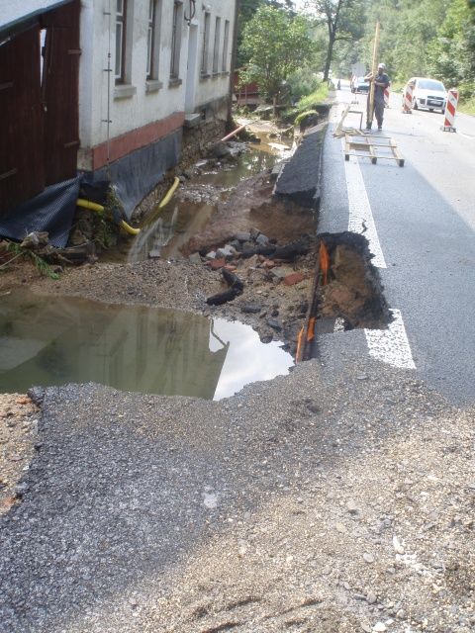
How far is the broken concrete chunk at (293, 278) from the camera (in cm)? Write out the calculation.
Endpoints: (283, 282), (304, 274)
True size ≈ 28.8 cm
Apparent size = √((304 - 283)² + (282 - 274)²) = 22 px
Focal length ≈ 650 px
Depth = focal length × true size / apparent size = 650 × 28.8 / 22 = 850.9 cm
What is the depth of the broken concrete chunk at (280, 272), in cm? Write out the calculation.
Endpoints: (270, 272), (293, 272)
True size ≈ 30.1 cm
Apparent size = 293 - 270 = 23 px
Depth = focal length × true size / apparent size = 650 × 30.1 / 23 = 850.7 cm
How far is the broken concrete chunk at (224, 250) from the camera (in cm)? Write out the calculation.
Endpoints: (215, 254), (236, 250)
True size ≈ 31.4 cm
Apparent size = √((236 - 215)² + (254 - 250)²) = 21 px
Depth = focal length × true size / apparent size = 650 × 31.4 / 21 = 971.9 cm
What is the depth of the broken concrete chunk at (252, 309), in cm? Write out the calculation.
Endpoints: (240, 308), (261, 308)
True size ≈ 24.7 cm
Apparent size = 261 - 240 = 21 px
Depth = focal length × true size / apparent size = 650 × 24.7 / 21 = 764.5 cm
